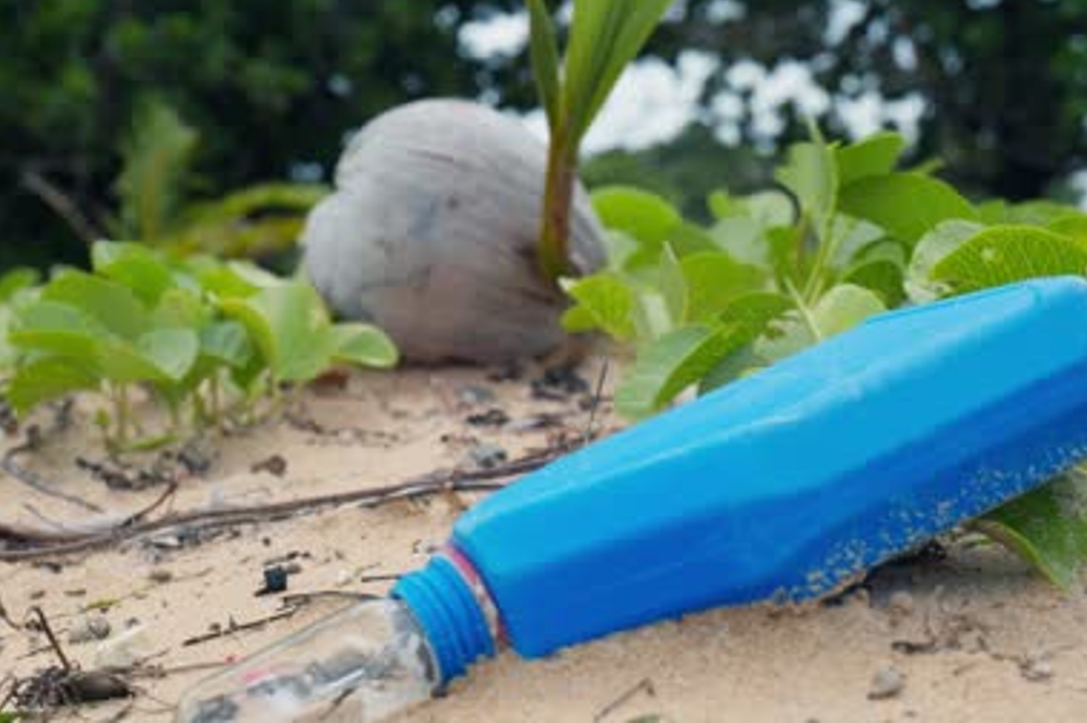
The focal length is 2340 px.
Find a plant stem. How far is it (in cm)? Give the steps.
Pixel: (557, 205)
Edge pixels: (552, 282), (560, 130)
Size in the image = √((560 - 552)² + (282 - 130)²) = 152 px
Actual size ≈ 8.9 cm
Distance = focal length × actual size / size in the image = 2340 × 8.9 / 152 = 137.0 cm
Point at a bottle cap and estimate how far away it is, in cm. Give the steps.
Pixel: (445, 615)
Edge pixels: (423, 569), (471, 661)
Size in the image = √((471 - 423)² + (661 - 569)²) = 104 px
Actual size ≈ 3.8 cm
Distance = focal length × actual size / size in the image = 2340 × 3.8 / 104 = 85.5 cm
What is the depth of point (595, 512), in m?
0.850
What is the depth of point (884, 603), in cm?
89.5
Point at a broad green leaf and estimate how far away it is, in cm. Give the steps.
Pixel: (692, 354)
Edge pixels: (618, 405), (784, 296)
Size in the image = √((784 - 618)² + (405 - 296)²) = 199 px
Actual size ≈ 9.0 cm
Distance = focal length × actual size / size in the image = 2340 × 9.0 / 199 = 105.8 cm
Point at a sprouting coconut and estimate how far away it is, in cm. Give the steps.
Pixel: (445, 236)
Edge pixels: (345, 153), (563, 334)
Size in the image = √((563 - 345)² + (334 - 153)²) = 283 px
Actual size ≈ 17.3 cm
Distance = focal length × actual size / size in the image = 2340 × 17.3 / 283 = 143.0 cm
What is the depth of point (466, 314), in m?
1.440
